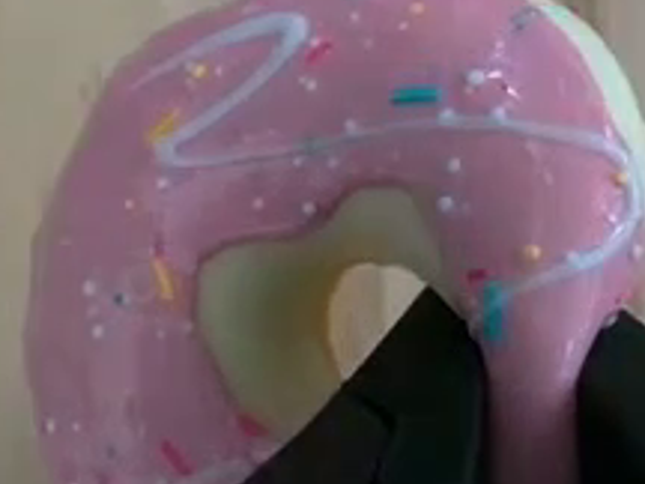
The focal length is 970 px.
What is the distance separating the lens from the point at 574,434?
79mm

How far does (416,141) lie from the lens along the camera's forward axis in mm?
87

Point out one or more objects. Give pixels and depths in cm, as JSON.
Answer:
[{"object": "pink frosted doughnut", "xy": [347, 234], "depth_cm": 9.3}]

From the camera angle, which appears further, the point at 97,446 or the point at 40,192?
the point at 40,192

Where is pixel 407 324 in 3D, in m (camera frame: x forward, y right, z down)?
(0.089, 0.008, 0.007)

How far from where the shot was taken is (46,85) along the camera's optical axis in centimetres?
20.3

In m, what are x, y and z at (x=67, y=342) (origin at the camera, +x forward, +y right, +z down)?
(0.097, -0.024, 0.009)

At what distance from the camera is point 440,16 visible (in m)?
0.088

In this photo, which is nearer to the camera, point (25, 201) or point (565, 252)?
point (565, 252)

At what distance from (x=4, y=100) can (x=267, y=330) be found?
0.125 meters

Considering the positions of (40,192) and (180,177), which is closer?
(180,177)

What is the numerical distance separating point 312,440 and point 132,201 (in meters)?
0.036

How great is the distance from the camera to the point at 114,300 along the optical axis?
0.312ft

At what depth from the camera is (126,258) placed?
9.5cm

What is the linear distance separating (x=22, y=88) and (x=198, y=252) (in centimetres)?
12.3

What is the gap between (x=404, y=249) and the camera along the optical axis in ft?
0.299

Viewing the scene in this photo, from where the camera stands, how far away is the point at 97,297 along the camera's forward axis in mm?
96

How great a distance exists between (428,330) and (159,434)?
0.090 feet
